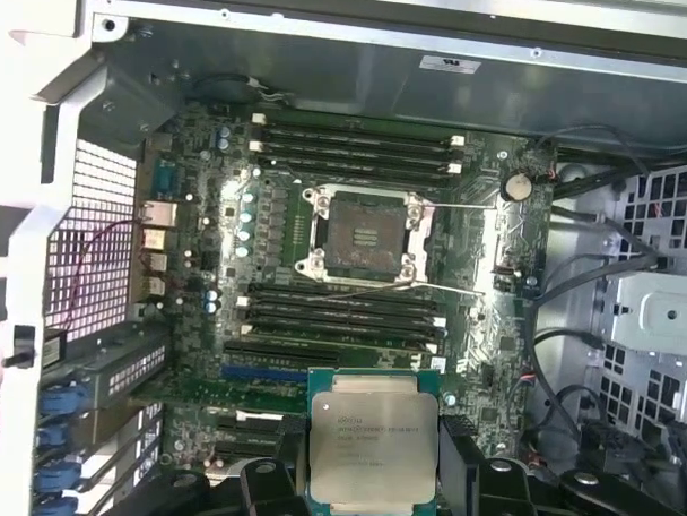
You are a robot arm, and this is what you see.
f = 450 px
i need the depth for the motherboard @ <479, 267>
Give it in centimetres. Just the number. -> 35.4
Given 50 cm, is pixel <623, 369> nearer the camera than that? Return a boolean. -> true
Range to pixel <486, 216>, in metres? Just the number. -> 0.353
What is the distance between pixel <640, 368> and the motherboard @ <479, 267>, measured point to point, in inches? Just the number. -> 5.3
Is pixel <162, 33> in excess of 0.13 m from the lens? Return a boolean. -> true
